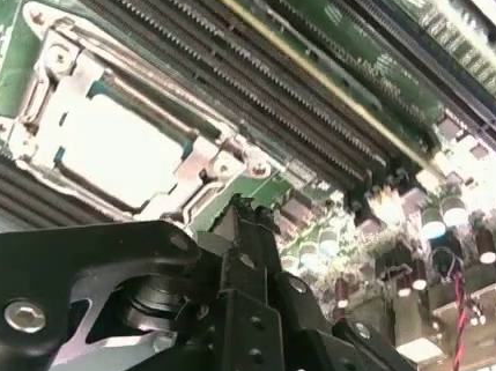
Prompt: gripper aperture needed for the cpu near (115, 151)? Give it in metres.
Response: 0.043 metres

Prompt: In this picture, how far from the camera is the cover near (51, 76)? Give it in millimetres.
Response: 163 millimetres

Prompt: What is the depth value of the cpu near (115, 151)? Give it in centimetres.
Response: 17.9 centimetres

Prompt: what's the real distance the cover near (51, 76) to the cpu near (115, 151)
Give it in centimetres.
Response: 3.5 centimetres

